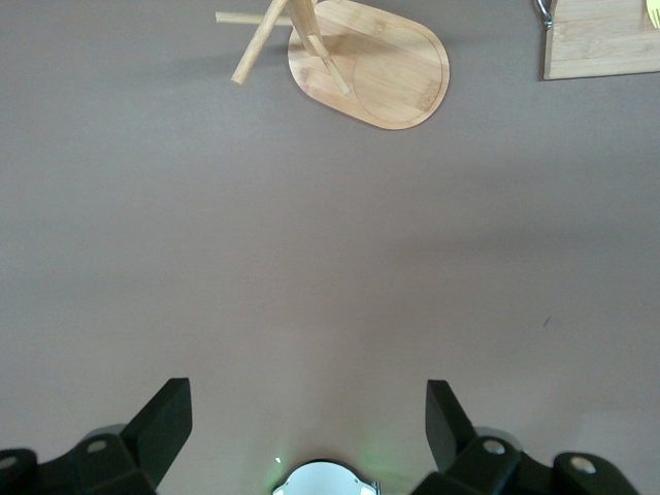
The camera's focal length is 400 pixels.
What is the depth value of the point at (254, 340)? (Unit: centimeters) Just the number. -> 65.9
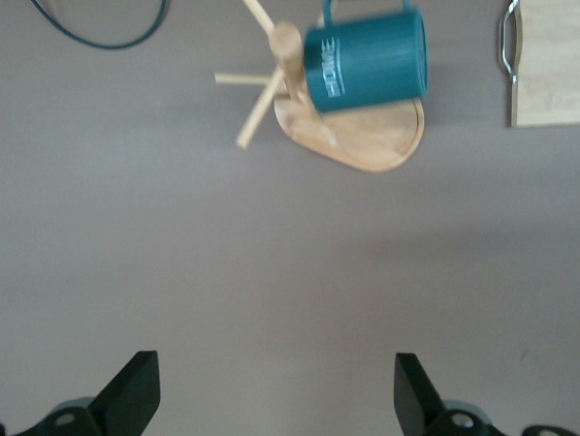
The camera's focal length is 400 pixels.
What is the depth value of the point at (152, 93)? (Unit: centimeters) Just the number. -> 59.3
